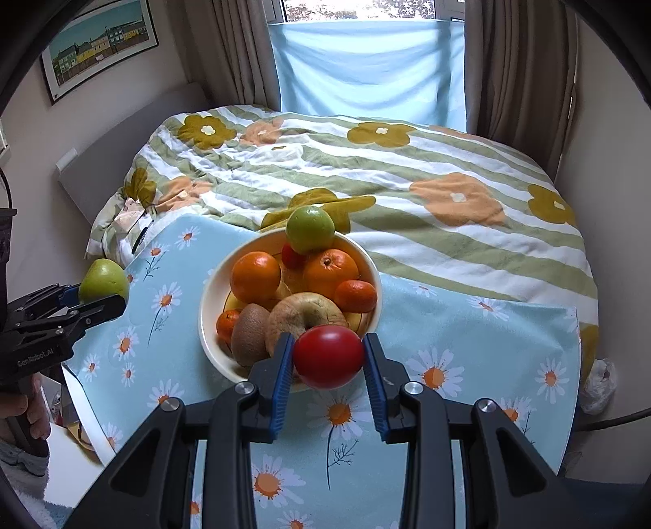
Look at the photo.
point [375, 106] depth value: 46.0 inches
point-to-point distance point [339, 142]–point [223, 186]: 18.8 inches
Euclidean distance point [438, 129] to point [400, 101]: 15.3 inches
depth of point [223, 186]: 33.5 inches
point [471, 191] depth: 24.5 inches
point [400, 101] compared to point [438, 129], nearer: point [438, 129]
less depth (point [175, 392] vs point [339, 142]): point [175, 392]
